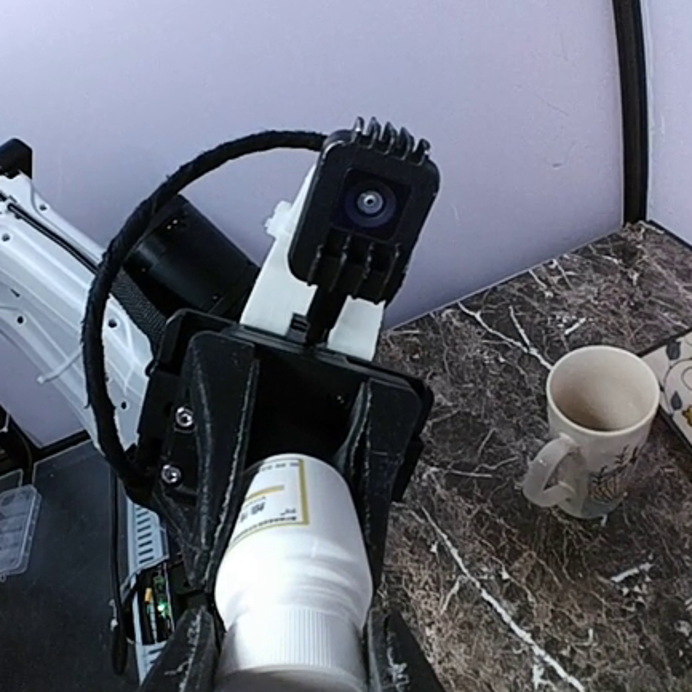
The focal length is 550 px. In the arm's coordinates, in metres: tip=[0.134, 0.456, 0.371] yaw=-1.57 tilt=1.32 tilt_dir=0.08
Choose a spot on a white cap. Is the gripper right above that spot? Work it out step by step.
White cap: at (291, 681)
Spot straight below the gripper: (290, 634)
Offset right in the picture ≈ 0.004 m
Offset up in the picture ≈ -0.013 m
Picture right, in the arm's axes = (cos(yaw), sin(yaw)) = (cos(-1.57), sin(-1.57)) = (0.001, -1.000)
Picture up, in the arm's axes = (-sin(yaw), cos(yaw)) = (1.000, 0.001)
Move = offset right × picture right + offset up × picture up = 0.004 × (0.001, -1.000) + (-0.013) × (1.000, 0.001) = (-0.013, -0.004) m
Target = tip + move = (0.134, 0.456) + (-0.013, -0.004) = (0.121, 0.452) m
Distance to move = √((-0.013)² + (-0.004)²) = 0.014 m
Lined up (within 0.02 m)? 0.014 < 0.02, so yes
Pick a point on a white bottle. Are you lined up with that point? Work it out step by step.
White bottle: at (294, 574)
Spot straight below the gripper: (290, 634)
Offset right in the picture ≈ 0.003 m
Offset up in the picture ≈ 0.008 m
Picture right, in the arm's axes = (cos(yaw), sin(yaw)) = (cos(-1.57), sin(-1.57)) = (0.001, -1.000)
Picture up, in the arm's axes = (-sin(yaw), cos(yaw)) = (1.000, 0.001)
Move = offset right × picture right + offset up × picture up = 0.003 × (0.001, -1.000) + 0.008 × (1.000, 0.001) = (0.008, -0.003) m
Target = tip + move = (0.134, 0.456) + (0.008, -0.003) = (0.142, 0.453) m
Distance to move = √(0.008² + (-0.003)²) = 0.009 m
Lined up (within 0.02 m)? 0.009 < 0.02, so yes
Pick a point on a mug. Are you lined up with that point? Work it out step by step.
Mug: at (600, 387)
Spot straight below the gripper: (290, 634)
Offset right in the picture ≈ 0.194 m
Offset up in the picture ≈ 0.257 m
Picture right, in the arm's axes = (cos(yaw), sin(yaw)) = (cos(-1.57), sin(-1.57)) = (0.001, -1.000)
Picture up, in the arm's axes = (-sin(yaw), cos(yaw)) = (1.000, 0.001)
Move = offset right × picture right + offset up × picture up = 0.194 × (0.001, -1.000) + 0.257 × (1.000, 0.001) = (0.257, -0.194) m
Target = tip + move = (0.134, 0.456) + (0.257, -0.194) = (0.391, 0.262) m
Distance to move = √(0.257² + (-0.194)²) = 0.322 m
Lined up (within 0.02 m)? 0.322 ≥ 0.02, so no
